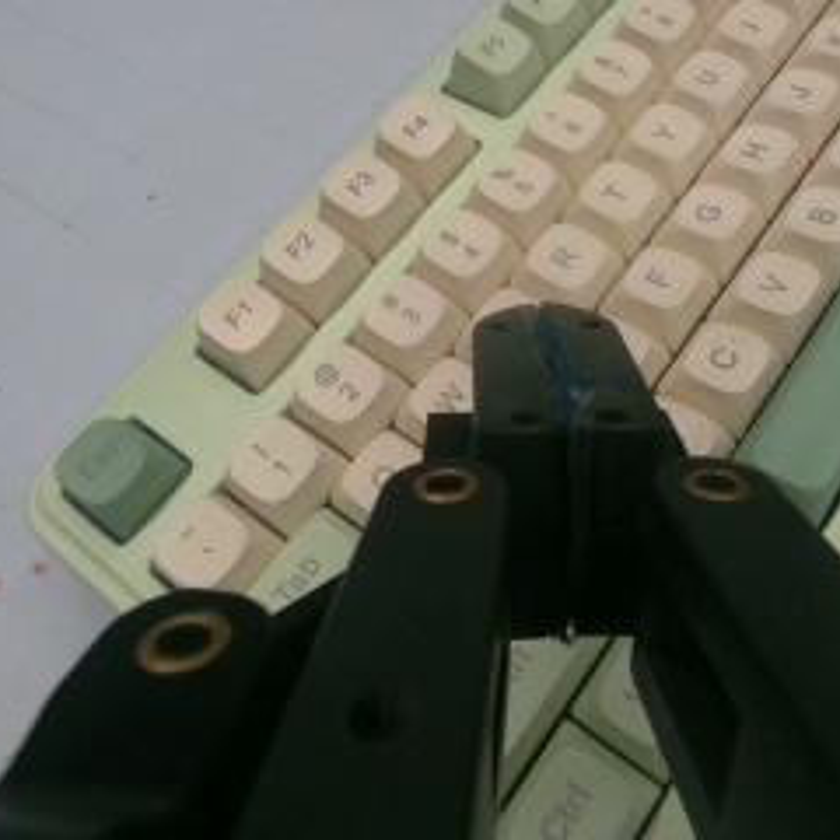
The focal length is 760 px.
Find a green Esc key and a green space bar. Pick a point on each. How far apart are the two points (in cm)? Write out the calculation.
Green Esc key: pixel (117, 470), depth ≈ 13.9 cm
Green space bar: pixel (838, 386), depth ≈ 13.2 cm
Offset in the image plane ≈ 13.0 cm
Depth offset = 13.9 − 13.2 = 0.7 cm
Straight-line distance = √(offset in the image plane² + depth offset²) = √(13.0² + 0.7²) = 13.0 cm
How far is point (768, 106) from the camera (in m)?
0.16
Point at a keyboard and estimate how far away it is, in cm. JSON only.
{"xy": [771, 176], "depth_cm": 15.3}
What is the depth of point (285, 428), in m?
0.14
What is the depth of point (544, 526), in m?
0.09
